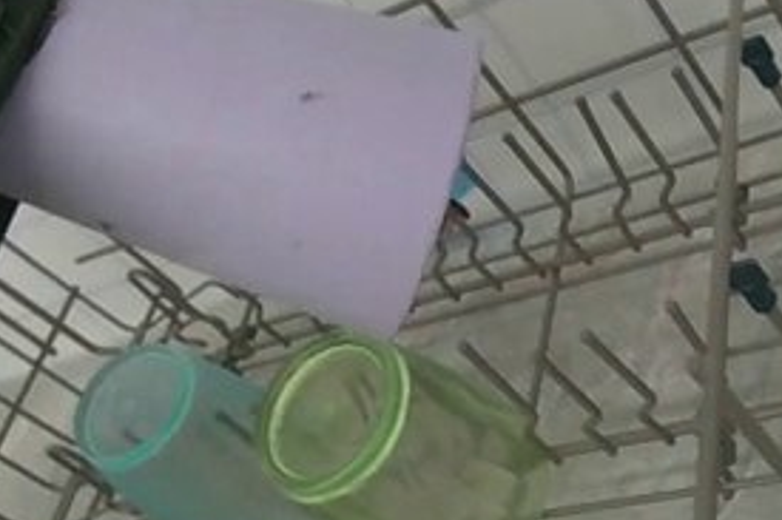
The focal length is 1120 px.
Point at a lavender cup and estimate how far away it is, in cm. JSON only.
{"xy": [226, 132], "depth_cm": 26.1}
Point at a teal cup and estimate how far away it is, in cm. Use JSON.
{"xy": [194, 458], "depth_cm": 43.6}
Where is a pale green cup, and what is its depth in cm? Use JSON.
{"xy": [416, 461], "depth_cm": 38.1}
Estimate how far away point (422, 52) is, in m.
0.276
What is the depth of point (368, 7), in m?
0.578
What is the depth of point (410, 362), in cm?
39.0
